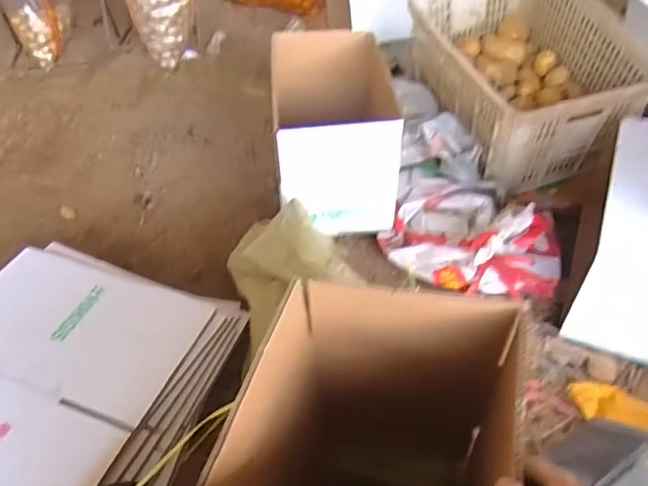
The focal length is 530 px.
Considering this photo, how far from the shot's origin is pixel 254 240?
1051 mm

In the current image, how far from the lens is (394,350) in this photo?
63.7cm

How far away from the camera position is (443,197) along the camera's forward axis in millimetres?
1235

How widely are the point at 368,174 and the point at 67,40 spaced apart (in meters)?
1.46

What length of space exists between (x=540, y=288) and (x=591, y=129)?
40.2 cm

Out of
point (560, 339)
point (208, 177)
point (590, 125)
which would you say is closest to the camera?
point (560, 339)

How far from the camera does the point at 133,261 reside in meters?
1.16

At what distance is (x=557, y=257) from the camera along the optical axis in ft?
3.72

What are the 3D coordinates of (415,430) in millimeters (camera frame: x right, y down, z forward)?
(132, 272, 770)

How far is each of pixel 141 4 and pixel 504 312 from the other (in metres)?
1.53

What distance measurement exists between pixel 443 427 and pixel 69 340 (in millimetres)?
607

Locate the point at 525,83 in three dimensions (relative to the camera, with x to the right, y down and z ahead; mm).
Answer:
(519, -412, 1371)

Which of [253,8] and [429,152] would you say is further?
[253,8]

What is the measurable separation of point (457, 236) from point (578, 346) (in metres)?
0.33

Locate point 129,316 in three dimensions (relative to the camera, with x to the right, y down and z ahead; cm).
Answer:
(-32.9, 12.4, 90.2)

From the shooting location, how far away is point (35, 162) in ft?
4.51

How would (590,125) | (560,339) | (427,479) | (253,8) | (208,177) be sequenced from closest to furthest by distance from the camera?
1. (427,479)
2. (560,339)
3. (590,125)
4. (208,177)
5. (253,8)

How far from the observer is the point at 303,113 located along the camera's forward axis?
133.3 centimetres

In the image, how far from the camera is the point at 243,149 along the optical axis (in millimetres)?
1421

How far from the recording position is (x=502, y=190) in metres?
1.21

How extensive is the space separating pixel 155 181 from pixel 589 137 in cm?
104.6

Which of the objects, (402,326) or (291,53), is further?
(291,53)

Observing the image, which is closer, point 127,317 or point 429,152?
point 127,317
